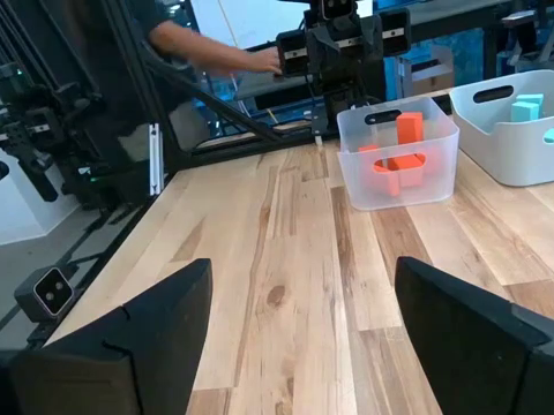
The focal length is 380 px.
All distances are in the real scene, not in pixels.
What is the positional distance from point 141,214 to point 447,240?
48.2cm

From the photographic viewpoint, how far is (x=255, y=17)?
2.727 metres

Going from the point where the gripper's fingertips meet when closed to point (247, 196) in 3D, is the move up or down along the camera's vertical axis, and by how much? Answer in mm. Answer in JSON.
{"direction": "up", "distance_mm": 36}

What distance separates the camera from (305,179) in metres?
0.609

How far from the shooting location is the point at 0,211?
9.648ft

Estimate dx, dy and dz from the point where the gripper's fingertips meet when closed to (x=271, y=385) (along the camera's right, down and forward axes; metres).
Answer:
(-0.013, 0.117, 0.174)

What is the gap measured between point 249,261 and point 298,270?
0.066 metres

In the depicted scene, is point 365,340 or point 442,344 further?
point 365,340

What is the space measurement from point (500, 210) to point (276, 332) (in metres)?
0.279

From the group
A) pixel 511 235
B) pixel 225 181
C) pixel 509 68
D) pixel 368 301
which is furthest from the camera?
pixel 509 68

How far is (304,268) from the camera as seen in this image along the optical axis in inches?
15.86

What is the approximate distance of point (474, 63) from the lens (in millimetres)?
2747

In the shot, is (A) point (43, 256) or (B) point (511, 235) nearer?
(B) point (511, 235)

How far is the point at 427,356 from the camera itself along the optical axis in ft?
0.293

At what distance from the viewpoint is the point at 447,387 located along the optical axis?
0.082 m

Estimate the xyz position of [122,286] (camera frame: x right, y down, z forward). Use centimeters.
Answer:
(-18.9, 9.7, 45.4)

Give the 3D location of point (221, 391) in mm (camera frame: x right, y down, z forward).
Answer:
(-44, 144, 290)

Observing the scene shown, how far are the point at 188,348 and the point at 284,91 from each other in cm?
105.6

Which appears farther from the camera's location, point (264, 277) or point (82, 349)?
point (264, 277)

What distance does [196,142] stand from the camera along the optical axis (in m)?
0.876

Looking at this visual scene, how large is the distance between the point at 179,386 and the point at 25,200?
3.446m

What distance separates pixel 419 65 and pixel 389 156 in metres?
3.258

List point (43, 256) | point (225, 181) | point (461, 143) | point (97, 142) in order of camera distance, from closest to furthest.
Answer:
point (461, 143) < point (225, 181) < point (97, 142) < point (43, 256)

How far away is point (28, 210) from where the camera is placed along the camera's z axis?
2.945m

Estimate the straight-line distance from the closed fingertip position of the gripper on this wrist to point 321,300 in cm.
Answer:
25.6

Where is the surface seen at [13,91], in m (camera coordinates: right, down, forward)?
(-0.503, -0.221, 0.701)

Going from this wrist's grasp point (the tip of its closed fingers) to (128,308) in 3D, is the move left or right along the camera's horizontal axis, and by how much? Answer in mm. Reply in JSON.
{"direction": "left", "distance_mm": 38}
